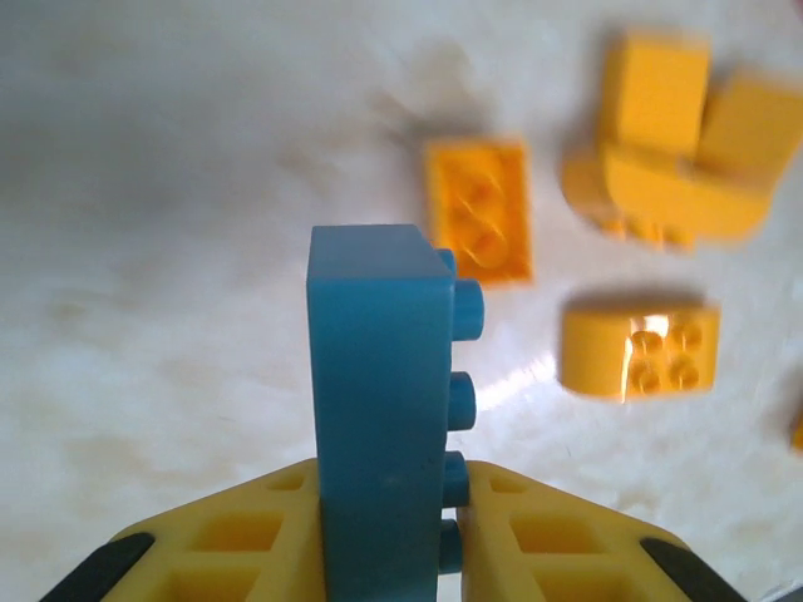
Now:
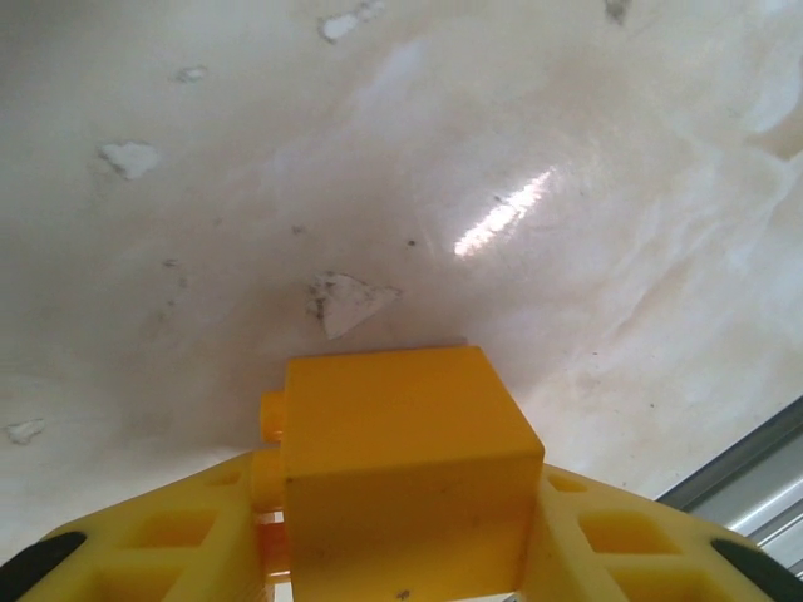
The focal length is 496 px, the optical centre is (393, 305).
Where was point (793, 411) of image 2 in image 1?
out of view
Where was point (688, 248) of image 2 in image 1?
out of view
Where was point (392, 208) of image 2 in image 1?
out of view
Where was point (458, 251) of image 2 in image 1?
out of view
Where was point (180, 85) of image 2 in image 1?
out of view
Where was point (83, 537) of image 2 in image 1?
on the gripper
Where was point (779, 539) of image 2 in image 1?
out of view
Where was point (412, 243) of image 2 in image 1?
out of view
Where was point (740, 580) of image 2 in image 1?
on the gripper
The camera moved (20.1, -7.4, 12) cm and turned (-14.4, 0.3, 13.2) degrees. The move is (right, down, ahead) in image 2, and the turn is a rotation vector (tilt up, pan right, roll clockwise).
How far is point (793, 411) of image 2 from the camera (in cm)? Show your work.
Same point in image 1: out of view, so can't triangulate
Depth ≈ 13.5 cm
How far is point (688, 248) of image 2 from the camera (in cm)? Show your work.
Same point in image 1: out of view, so can't triangulate
Depth ≈ 10.4 cm
